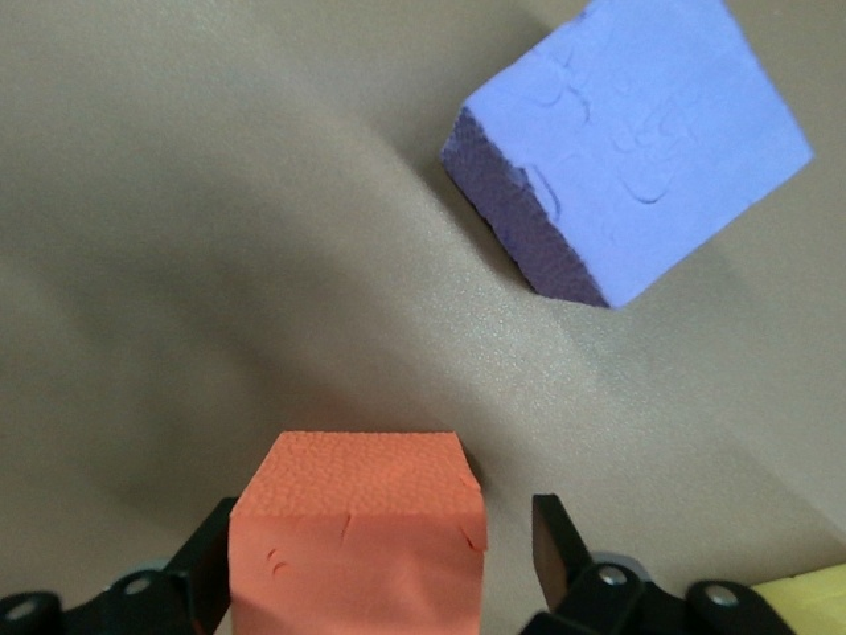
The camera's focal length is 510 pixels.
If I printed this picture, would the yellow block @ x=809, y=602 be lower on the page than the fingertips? yes
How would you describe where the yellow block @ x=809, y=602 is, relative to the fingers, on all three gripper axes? 0.142 m to the right / 0.038 m down / 0.004 m forward
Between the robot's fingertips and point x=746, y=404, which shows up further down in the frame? the robot's fingertips
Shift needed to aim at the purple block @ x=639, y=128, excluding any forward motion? 0.057 m to the right / 0.107 m up
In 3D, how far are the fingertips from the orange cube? approx. 0.054 m
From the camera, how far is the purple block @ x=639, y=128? approx. 0.112 m
